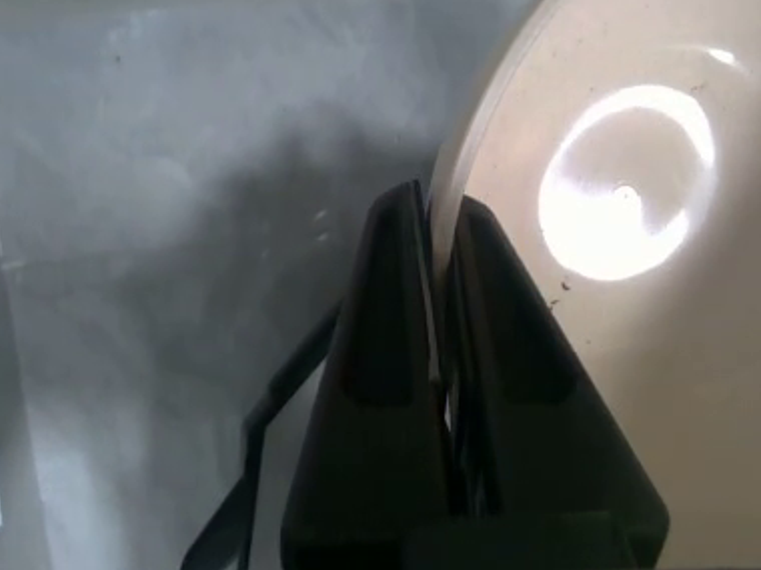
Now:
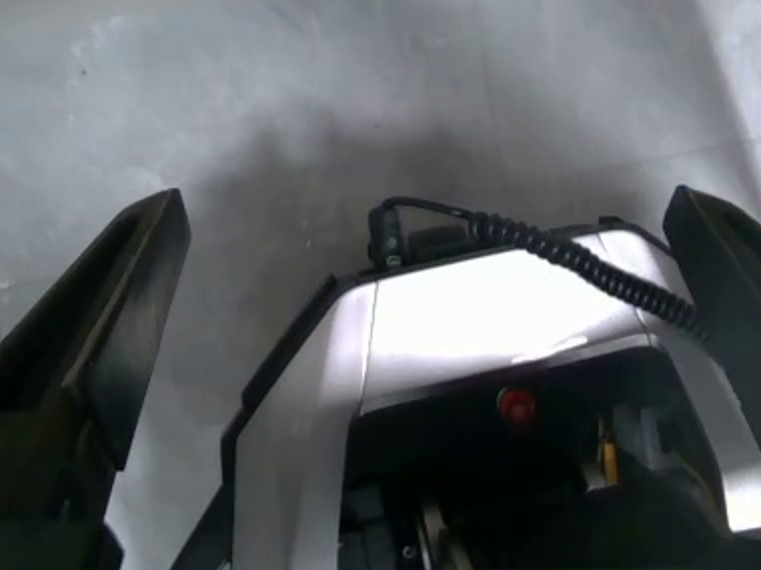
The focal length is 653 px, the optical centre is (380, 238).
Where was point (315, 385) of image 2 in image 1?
hidden
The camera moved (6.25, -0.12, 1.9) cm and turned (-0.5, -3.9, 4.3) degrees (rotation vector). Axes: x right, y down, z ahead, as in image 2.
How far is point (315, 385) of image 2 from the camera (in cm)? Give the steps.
Same point in image 1: hidden, so can't triangulate
Depth ~ 46.2 cm
